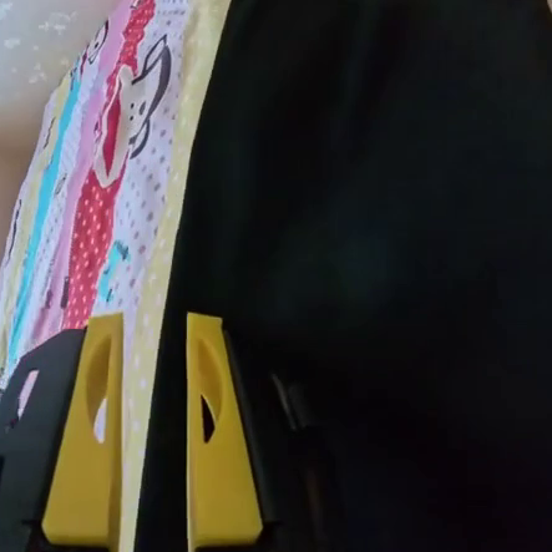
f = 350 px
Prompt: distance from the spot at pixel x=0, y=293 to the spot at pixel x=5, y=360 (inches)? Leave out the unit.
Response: 8

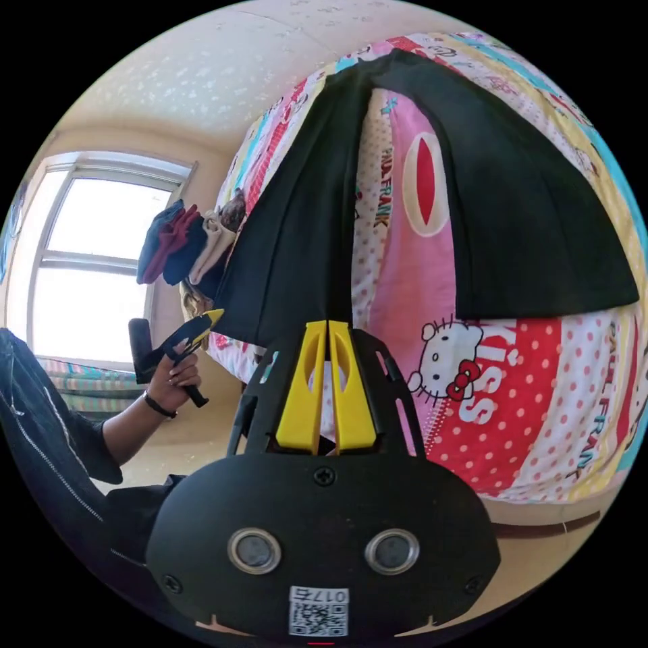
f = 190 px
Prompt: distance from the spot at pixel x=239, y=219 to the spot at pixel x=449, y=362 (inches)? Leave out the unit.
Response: 26

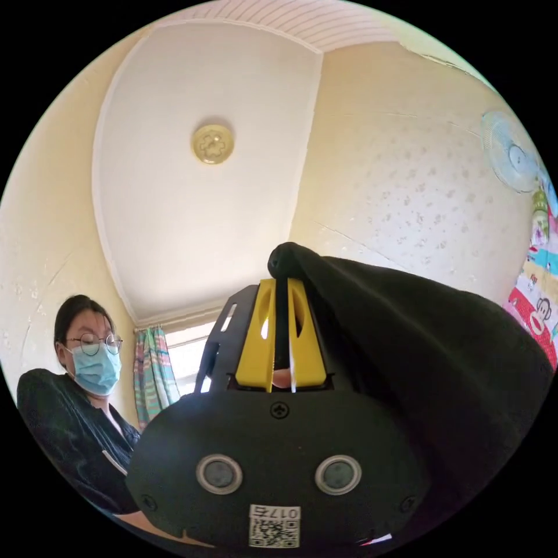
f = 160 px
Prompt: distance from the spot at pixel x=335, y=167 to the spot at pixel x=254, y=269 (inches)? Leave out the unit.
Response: 61

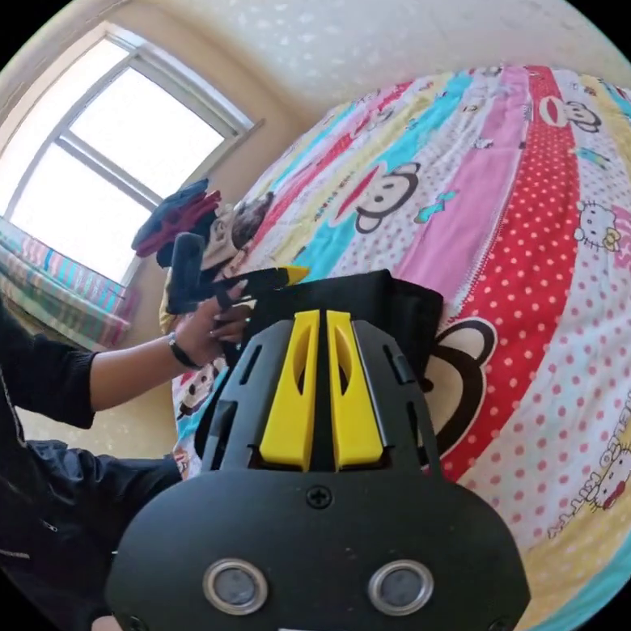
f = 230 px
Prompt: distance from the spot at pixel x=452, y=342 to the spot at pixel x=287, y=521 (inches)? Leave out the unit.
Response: 8

